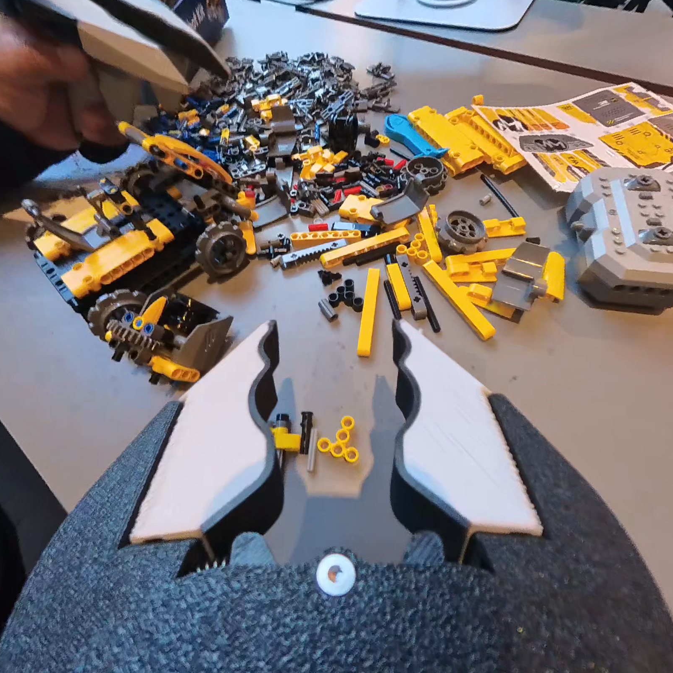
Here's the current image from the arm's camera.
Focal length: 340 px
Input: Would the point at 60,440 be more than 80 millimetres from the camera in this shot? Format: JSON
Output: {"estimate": true}
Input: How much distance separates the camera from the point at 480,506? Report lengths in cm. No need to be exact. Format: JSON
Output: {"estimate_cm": 6}
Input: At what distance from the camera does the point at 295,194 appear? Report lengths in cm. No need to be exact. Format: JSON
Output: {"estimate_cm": 30}
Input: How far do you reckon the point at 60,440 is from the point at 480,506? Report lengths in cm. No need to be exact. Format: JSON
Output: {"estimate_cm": 25}
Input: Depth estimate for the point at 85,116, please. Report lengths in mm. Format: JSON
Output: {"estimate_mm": 285}
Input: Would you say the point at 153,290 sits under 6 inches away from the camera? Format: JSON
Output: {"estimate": false}
